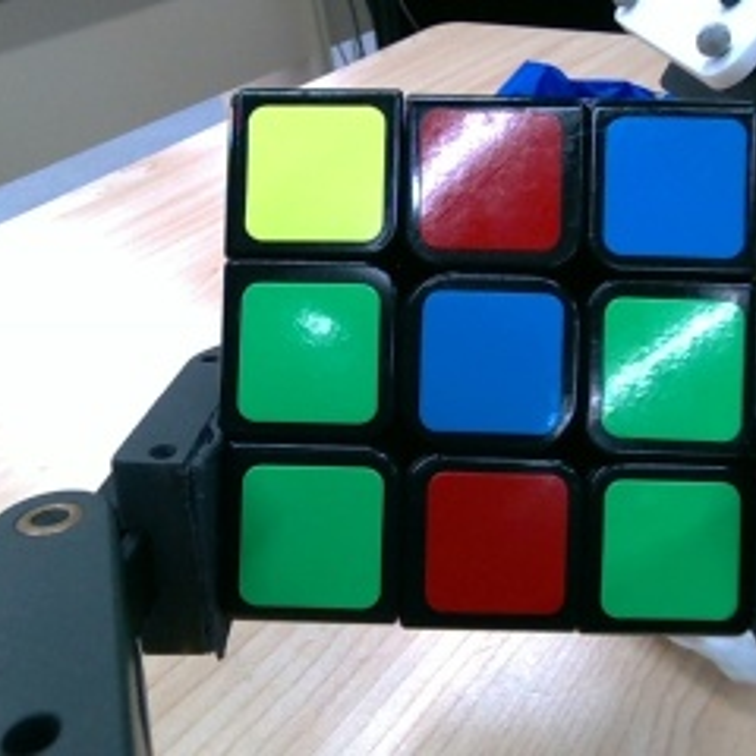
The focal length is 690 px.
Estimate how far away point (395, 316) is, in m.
0.08
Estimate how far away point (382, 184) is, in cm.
7.9
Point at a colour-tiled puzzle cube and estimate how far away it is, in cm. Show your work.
Pixel: (489, 329)
Edge pixels: (483, 624), (498, 98)
Apparent span = sqrt((498 - 483)^2 + (624 - 98)^2) = 526 px
Real span ≈ 6.1 cm
Distance = focal length * real span / apparent span = 690 * 6.1 / 526 = 8.0 cm
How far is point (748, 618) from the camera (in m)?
0.08
